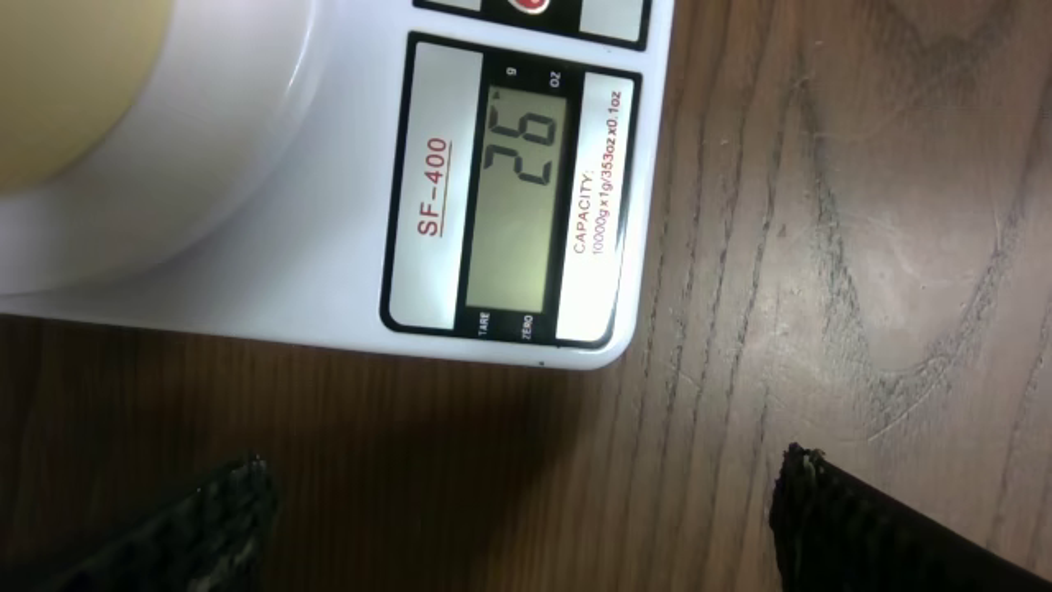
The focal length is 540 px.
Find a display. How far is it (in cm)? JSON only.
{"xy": [520, 163], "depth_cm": 12.7}
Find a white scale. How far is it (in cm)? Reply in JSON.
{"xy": [433, 237], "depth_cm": 12.5}
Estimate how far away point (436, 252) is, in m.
0.125
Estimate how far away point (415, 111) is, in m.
0.122
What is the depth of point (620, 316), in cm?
13.4
